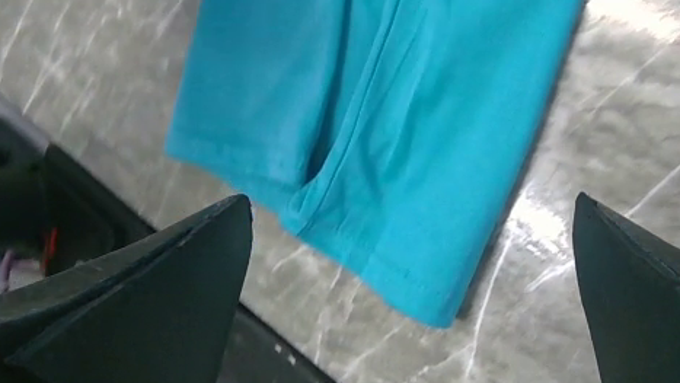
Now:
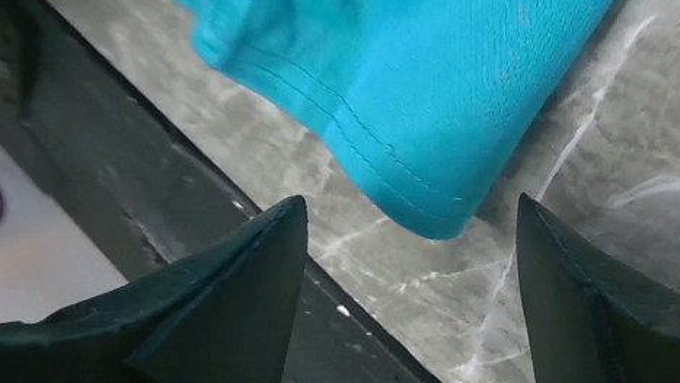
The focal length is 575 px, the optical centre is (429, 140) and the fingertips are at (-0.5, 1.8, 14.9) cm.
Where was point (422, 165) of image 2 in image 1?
[425, 277]
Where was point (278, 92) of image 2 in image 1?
[332, 250]
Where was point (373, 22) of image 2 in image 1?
[390, 203]
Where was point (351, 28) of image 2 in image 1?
[377, 208]
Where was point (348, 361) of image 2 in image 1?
out of view
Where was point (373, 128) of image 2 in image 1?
[393, 262]
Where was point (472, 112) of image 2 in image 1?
[452, 240]
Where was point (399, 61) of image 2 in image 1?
[407, 223]
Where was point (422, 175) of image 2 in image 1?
[425, 284]
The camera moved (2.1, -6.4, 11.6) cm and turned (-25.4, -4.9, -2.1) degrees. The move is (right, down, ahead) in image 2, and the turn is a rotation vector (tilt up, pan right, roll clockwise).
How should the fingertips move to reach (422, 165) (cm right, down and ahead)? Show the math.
Match in image 1: (425, 277)
Lens distortion: small
Corrected for the turn = (425, 277) rotated by (25.4, 4.9, 2.1) degrees = (475, 18)
Shift in y = 18 − 165 = -147 px
Pixels from centre = 18 − 140 = -122 px
Depth = (focal length × move down − pixels from centre × move ahead) ÷ shift = (575 × (-6.4) − (-122) × 11.6) ÷ (-147) = (-3680 − (-1415.2)) ÷ (-147) = -2264.8 ÷ (-147) = 15.4 cm
Right of the camera = (x − centre x) × depth ÷ focal length = (422 − 429) × 15.4 ÷ 575 = -0.2 cm
Down from the camera = (y − centre y) × depth ÷ focal length = (165 − 140) × 15.4 ÷ 575 = 0.7 cm
From the fingertips = (right, down, depth) − fingertips = (-0.2, 0.7, 15.4) − (-0.5, 1.8, 14.9) = (0.3, -1.1, 0.5) cm
Between the fingers? maybe
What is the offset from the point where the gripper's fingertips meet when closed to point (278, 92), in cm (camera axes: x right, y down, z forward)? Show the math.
Match in image 1: (332, 250)
Lens distortion: small
Corrected for the turn = (332, 250) rotated by (25.4, 4.9, 2.1) degrees = (382, -12)
Shift in x = 382 − 278 = 104 px
Pixels from centre = 382 − 429 = -47 px
Depth = (focal length × move right − pixels from centre × move ahead) ÷ shift = (575 × 2.1 − (-47) × 11.6) ÷ 104 = (1207.5 − (-545.2)) ÷ 104 = 1752.7 ÷ 104 = 16.9 cm
Right of the camera = (x − centre x) × depth ÷ focal length = (278 − 429) × 16.9 ÷ 575 = -4.4 cm
Down from the camera = (y − centre y) × depth ÷ focal length = (92 − 140) × 16.9 ÷ 575 = -1.4 cm
From the fingertips = (right, down, depth) − fingertips = (-4.4, -1.4, 16.9) − (-0.5, 1.8, 14.9) = (-3.9, -3.2, 2.0) cm
Between the fingers? no
